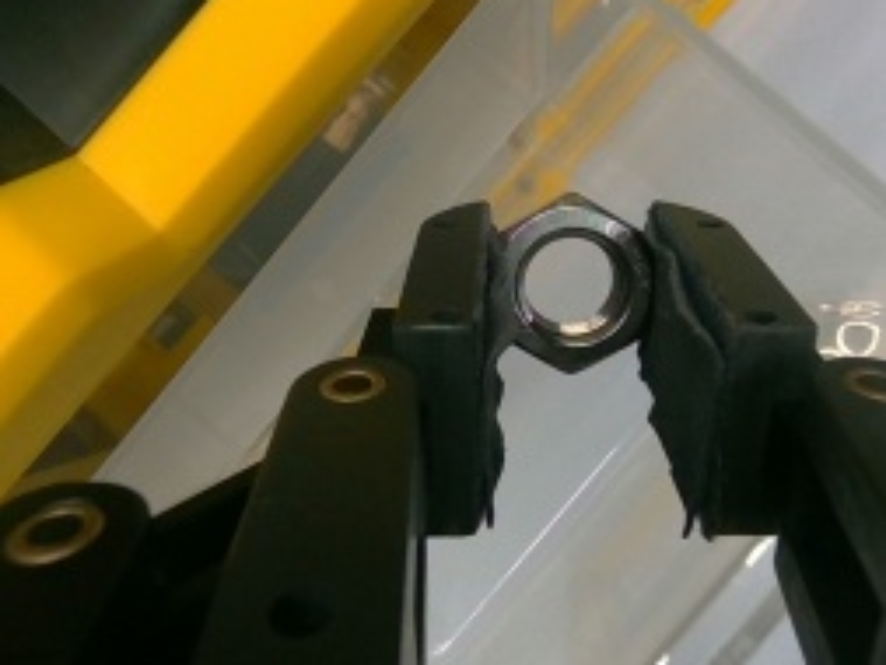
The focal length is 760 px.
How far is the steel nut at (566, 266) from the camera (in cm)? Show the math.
Real size ~ 2.4 cm
Edge pixels: (537, 215), (615, 352)
Size in the image = sqrt((615 - 537)**2 + (352 - 215)**2) = 158 px
Distance from the camera = focal length * real size / size in the image = 760 * 2.4 / 158 = 11.5 cm
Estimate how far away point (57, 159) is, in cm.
8.2
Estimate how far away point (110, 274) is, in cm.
7.9
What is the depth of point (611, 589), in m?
0.38
